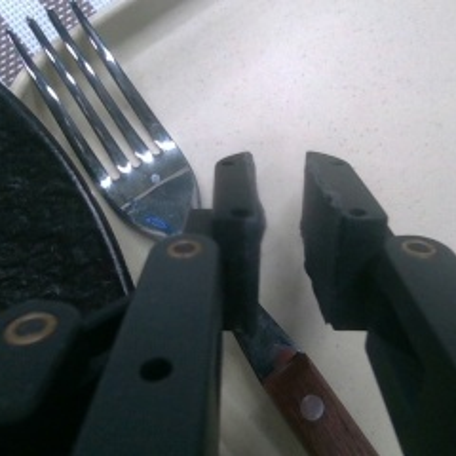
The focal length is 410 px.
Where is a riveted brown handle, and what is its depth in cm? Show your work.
Location: (320, 418)
Endpoints: (294, 433), (339, 401)
Span in the image = sqrt((339 - 294)^2 + (433 - 401)^2) = 55 px
Physical span: about 1.4 cm
Distance from the camera = focal length * physical span / span in the image = 410 * 1.4 / 55 = 10.4 cm
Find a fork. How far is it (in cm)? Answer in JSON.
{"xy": [151, 194], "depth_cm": 11.5}
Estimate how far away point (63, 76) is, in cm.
11.6
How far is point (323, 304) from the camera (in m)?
0.091
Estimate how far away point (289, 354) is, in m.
0.105
